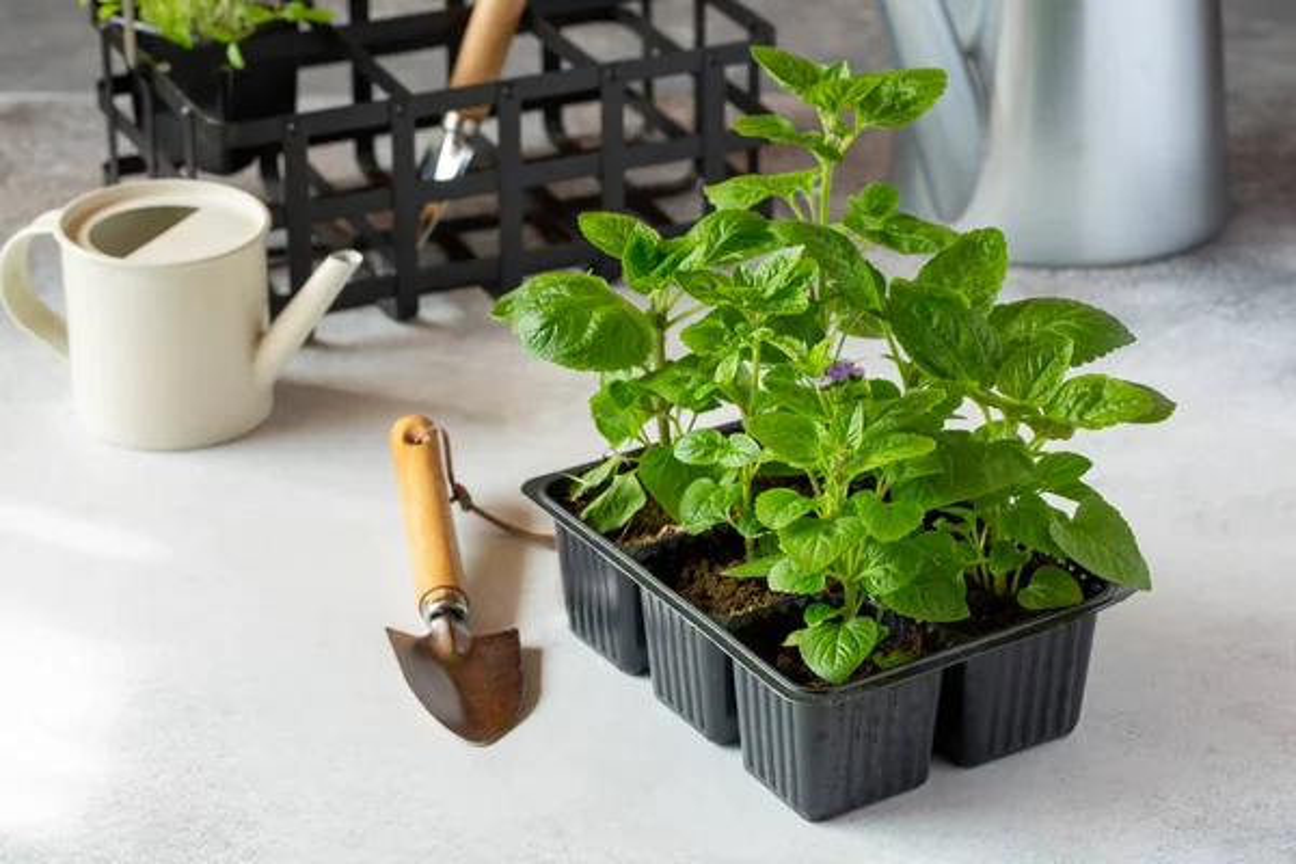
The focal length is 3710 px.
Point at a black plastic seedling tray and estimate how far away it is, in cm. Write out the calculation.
Position in the image: (821, 722)
Edges: (571, 623), (1063, 735)
Apparent size = √((1063 − 571)² + (735 − 623)²) = 505 px
Actual size ≈ 18.8 cm
Distance from the camera = focal length × actual size / apparent size = 3710 × 18.8 / 505 = 138.1 cm
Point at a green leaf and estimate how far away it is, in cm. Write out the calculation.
Position in the image: (577, 322)
Edges: (502, 299), (651, 346)
Apparent size = √((651 − 502)² + (346 − 299)²) = 156 px
Actual size ≈ 5.8 cm
Distance from the camera = focal length × actual size / apparent size = 3710 × 5.8 / 156 = 137.9 cm
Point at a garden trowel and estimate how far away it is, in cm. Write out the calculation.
Position in the image: (443, 605)
Edges: (405, 420), (482, 744)
Apparent size = √((482 − 405)² + (744 − 420)²) = 333 px
Actual size ≈ 13.1 cm
Distance from the camera = focal length × actual size / apparent size = 3710 × 13.1 / 333 = 145.9 cm
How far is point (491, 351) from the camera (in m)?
1.729
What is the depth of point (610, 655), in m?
1.474
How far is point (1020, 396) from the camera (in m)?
1.338
